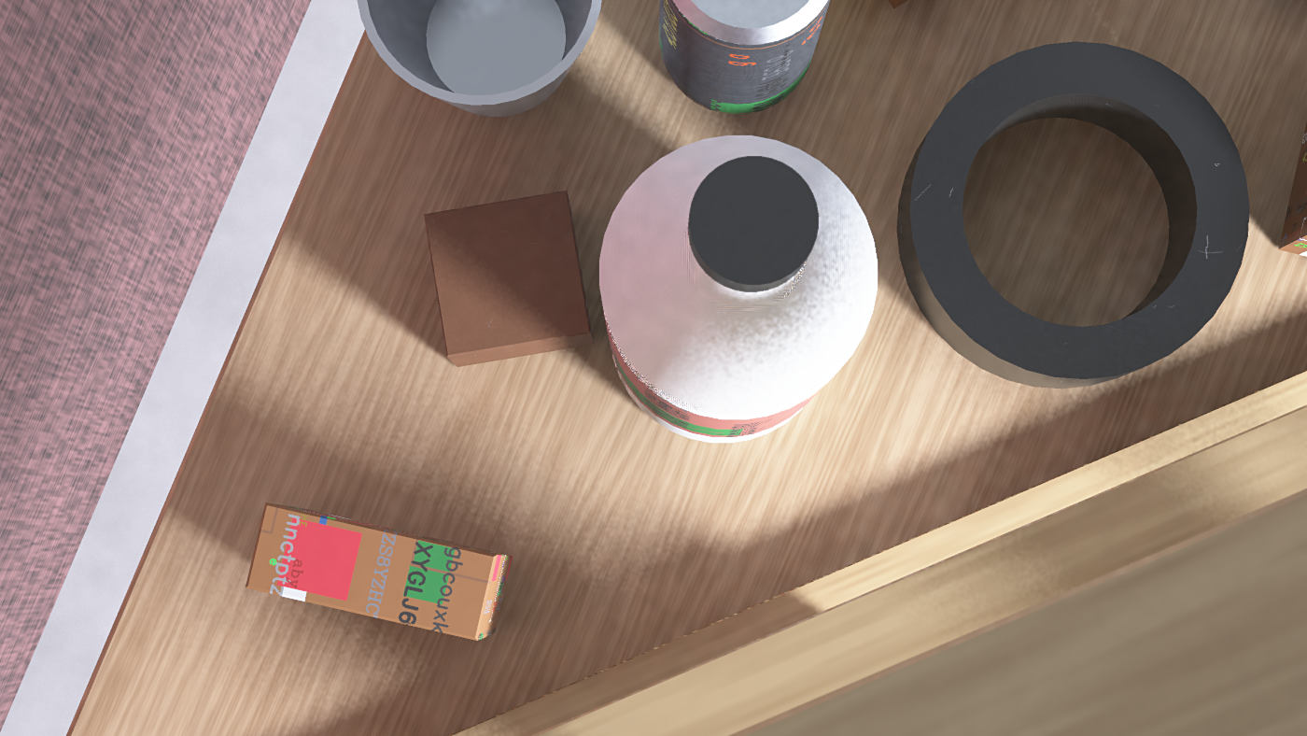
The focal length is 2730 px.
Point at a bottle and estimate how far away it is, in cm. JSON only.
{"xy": [735, 286], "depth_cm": 63.4}
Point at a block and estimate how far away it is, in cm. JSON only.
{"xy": [508, 278], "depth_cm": 88.1}
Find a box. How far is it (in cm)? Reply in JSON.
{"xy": [378, 572], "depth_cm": 82.8}
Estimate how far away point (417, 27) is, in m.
0.917
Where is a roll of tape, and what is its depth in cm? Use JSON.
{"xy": [1176, 162], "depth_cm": 89.5}
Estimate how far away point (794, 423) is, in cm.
92.5
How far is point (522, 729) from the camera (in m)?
0.905
